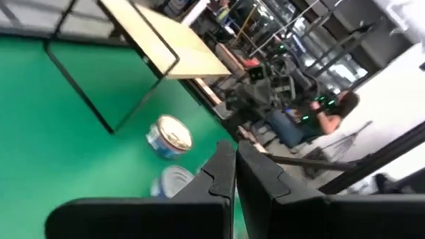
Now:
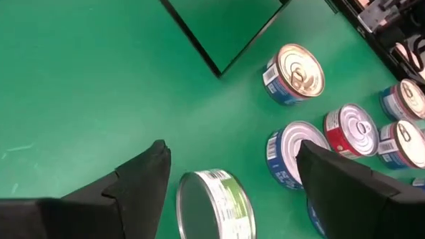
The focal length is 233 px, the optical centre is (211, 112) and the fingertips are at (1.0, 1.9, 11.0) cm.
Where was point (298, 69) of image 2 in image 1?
[173, 131]
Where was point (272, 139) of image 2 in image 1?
[155, 180]
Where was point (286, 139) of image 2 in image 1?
[167, 177]
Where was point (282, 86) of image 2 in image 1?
[163, 142]
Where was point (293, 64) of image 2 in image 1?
[169, 127]
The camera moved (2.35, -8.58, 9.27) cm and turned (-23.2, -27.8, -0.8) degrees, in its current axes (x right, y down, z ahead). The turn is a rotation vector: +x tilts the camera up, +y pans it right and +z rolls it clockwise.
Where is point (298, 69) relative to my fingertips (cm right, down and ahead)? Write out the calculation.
Same point in image 1: (173, 131)
Lens distortion: small
Corrected for the turn = (173, 131) rotated by (23.2, 27.8, 0.8) degrees = (292, 31)
Parallax in y = 31 - 69 = -38 px
Pixels from centre = 31 - 112 = -81 px
Depth = (focal length * move down - pixels from centre * move ahead) / parallax = (233 * (-8.58) - (-81) * 9.27) / (-38) = (-1999.14 - (-750.87)) / (-38) = -1248.27 / (-38) = 32.8 cm
Right of the camera ≈ 12.4 cm
Down from the camera ≈ -6.2 cm
Offset = (right, down, depth) - fingertips = (12.4, -6.2, 32.8) - (1.0, 1.9, 11.0) = (11.4, -8.1, 21.8) cm
Between the fingers? no
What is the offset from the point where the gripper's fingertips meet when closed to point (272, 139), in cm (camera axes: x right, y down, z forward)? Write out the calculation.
Same point in image 1: (155, 180)
Lens distortion: small
Corrected for the turn = (155, 180) rotated by (23.2, 27.8, 0.8) degrees = (272, 82)
Parallax in y = 82 - 139 = -57 px
Pixels from centre = 82 - 112 = -30 px
Depth = (focal length * move down - pixels from centre * move ahead) / parallax = (233 * (-8.58) - (-30) * 9.27) / (-57) = (-1999.14 - (-278.1)) / (-57) = -1721.04 / (-57) = 30.2 cm
Right of the camera = (x - centre x) * depth / focal length = (272 - 211) * 30.2 / 233 = 7.9 cm
Down from the camera = (y - centre y) * depth / focal length = (139 - 112) * 30.2 / 233 = 3.5 cm
Offset = (right, down, depth) - fingertips = (7.9, 3.5, 30.2) - (1.0, 1.9, 11.0) = (6.9, 1.6, 19.2) cm
Between the fingers? no
